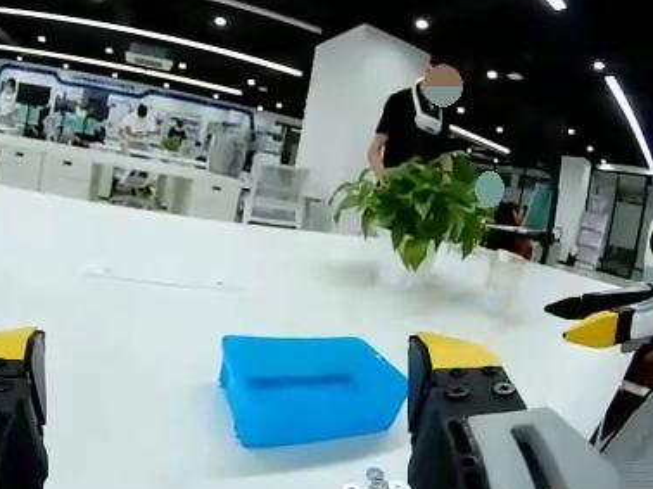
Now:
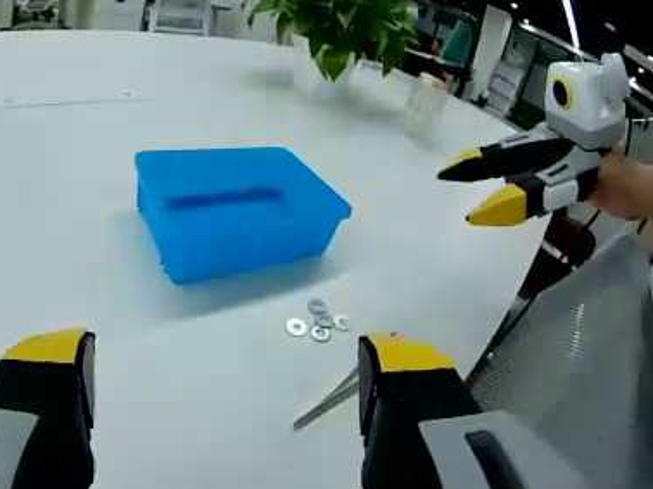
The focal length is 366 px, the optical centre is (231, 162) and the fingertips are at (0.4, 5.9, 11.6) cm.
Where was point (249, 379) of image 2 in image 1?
out of view
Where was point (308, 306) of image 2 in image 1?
[366, 473]
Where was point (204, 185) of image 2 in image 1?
[284, 369]
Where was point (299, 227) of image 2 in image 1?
[366, 405]
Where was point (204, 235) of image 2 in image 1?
[280, 410]
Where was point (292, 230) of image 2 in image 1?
[359, 408]
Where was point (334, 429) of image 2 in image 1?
out of view
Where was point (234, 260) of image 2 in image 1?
[303, 431]
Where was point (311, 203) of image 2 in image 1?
[380, 385]
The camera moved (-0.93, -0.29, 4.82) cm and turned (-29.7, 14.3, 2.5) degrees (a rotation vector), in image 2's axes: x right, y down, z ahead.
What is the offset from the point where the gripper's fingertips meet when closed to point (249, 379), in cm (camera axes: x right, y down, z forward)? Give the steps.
Match in image 1: out of view, so can't triangulate
Estimated depth ≈ 20.4 cm
Right of the camera ≈ 1.1 cm
Down from the camera ≈ 13.9 cm
From the fingertips = (right, down, depth) − fingertips = (1.1, 13.9, 20.4) − (0.4, 5.9, 11.6) = (0.7, 8.0, 8.8) cm
If I closed now, would that point be between the fingertips? no
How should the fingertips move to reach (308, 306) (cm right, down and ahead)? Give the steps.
Match in image 1: (366, 473)
Lens distortion: too large to triangulate
Estimated depth ≈ 27.1 cm
Right of the camera ≈ 6.1 cm
Down from the camera ≈ 11.5 cm
From the fingertips = (right, down, depth) − fingertips = (6.1, 11.5, 27.1) − (0.4, 5.9, 11.6) = (5.7, 5.6, 15.5) cm
If I closed now, would that point be between the fingertips? no
